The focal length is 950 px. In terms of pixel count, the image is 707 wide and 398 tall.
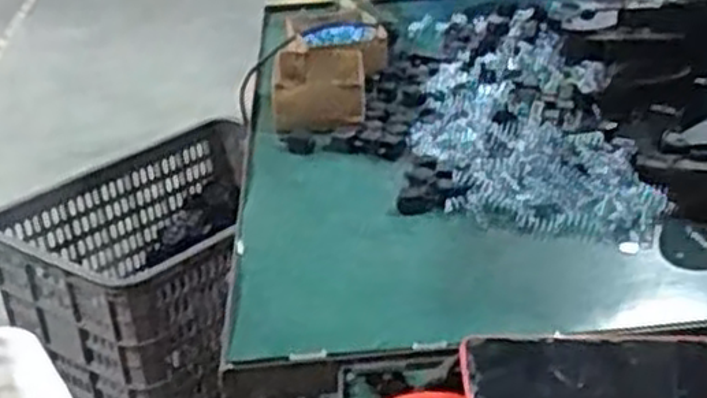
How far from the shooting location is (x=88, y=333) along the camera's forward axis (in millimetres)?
1514

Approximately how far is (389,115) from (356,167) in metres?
0.121

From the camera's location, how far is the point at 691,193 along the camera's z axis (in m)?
0.763

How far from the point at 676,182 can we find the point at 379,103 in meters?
0.367

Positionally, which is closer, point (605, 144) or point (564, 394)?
point (564, 394)

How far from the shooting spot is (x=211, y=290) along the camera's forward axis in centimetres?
152.7

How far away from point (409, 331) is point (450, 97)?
38.8 cm

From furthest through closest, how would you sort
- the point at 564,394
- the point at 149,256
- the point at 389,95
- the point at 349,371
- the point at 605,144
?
the point at 149,256
the point at 389,95
the point at 605,144
the point at 349,371
the point at 564,394

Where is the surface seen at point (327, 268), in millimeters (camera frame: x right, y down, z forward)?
(-20, 54, 728)

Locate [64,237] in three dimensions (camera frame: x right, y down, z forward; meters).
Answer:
(-0.528, 0.071, 1.773)

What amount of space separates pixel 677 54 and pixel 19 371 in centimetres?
80.7

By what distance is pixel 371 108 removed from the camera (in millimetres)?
1021

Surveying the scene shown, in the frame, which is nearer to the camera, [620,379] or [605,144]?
[620,379]

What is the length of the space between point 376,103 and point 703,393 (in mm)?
579

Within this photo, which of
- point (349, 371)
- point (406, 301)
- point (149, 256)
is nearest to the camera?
point (349, 371)

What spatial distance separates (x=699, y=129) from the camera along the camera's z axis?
849mm

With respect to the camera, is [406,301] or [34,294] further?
[34,294]

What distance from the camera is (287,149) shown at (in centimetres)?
92.0

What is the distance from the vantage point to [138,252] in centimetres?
183.0

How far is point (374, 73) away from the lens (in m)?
1.101

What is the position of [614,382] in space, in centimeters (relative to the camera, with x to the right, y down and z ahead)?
(15.3, 10.7, 54.3)

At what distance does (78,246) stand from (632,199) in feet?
4.156

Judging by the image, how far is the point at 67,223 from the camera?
1.801m
